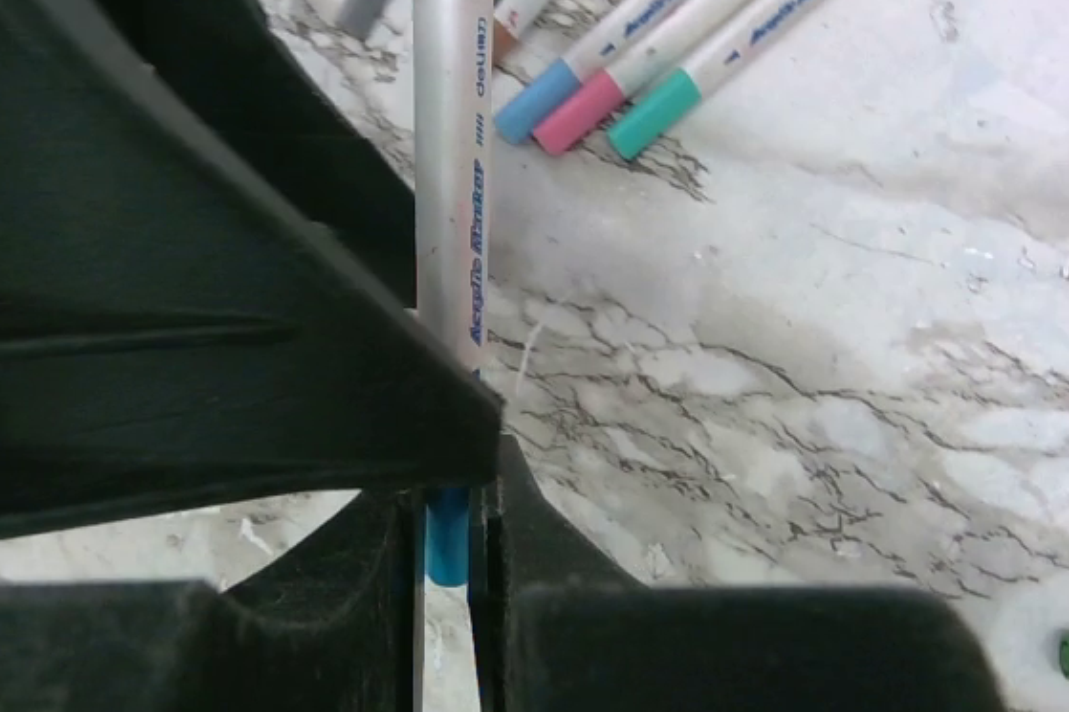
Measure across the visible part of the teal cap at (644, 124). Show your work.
True span ~ 3.1 cm
Edges: (616, 150), (693, 81)
Apparent span = sqrt((693 - 616)**2 + (150 - 81)**2) = 103 px
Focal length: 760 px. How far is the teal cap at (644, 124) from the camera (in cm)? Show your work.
Depth = focal length * true span / apparent span = 760 * 3.1 / 103 = 22.9 cm
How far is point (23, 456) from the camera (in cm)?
9.9
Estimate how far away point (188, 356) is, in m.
0.098
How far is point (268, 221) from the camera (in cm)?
9.2
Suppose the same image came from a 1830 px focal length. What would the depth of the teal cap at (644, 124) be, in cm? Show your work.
Depth = focal length * true span / apparent span = 1830 * 3.1 / 103 = 55.1 cm
